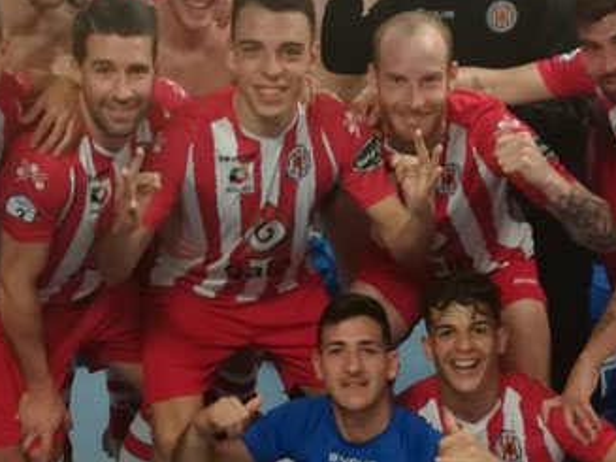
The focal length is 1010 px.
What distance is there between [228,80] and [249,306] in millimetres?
674

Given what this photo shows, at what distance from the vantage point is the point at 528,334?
2.61m

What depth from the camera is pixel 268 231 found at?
8.36 ft

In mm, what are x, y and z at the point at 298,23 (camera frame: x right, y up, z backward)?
(-23, 492, -2396)

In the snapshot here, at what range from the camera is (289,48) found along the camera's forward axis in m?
2.40

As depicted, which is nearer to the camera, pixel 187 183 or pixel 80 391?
pixel 187 183

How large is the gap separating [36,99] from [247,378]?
3.25 feet

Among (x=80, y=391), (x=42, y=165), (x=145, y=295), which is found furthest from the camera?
(x=80, y=391)

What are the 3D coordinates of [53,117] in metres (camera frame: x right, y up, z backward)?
(-0.59, 0.26, -2.30)

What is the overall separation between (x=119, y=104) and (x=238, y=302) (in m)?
0.62

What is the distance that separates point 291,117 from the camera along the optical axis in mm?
2521

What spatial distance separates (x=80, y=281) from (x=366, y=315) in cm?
78

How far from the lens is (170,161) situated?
2.45 m

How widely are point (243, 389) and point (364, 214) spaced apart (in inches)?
24.5

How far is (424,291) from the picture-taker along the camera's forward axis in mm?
2623

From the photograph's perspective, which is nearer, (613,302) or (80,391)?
(613,302)

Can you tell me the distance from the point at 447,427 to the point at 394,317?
0.48 metres

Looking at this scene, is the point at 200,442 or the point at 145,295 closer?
the point at 200,442

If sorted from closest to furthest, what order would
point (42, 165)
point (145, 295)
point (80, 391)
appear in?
point (42, 165), point (145, 295), point (80, 391)

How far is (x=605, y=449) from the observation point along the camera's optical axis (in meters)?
2.26

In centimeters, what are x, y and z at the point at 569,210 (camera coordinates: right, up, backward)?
(62, 5, -253)

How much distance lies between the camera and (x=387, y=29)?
2472mm

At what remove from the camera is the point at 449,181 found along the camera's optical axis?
260 cm
